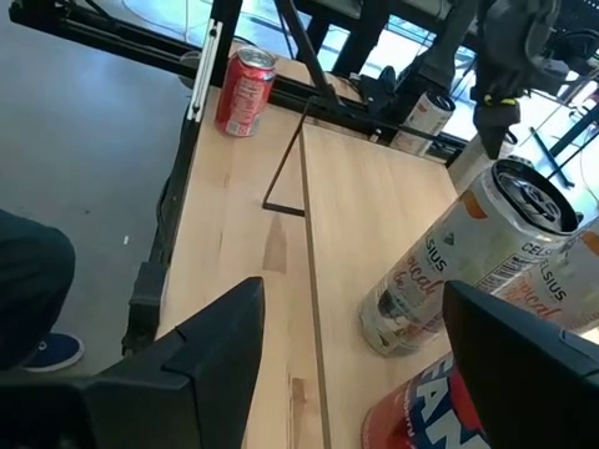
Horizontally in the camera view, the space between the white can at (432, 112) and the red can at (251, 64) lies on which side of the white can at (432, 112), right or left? Left.
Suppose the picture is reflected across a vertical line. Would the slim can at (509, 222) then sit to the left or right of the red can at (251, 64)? Left.
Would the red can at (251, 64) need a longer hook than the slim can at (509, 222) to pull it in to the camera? Yes.
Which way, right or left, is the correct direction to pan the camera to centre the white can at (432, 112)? Right.
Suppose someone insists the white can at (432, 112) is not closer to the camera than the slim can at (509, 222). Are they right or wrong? Right.
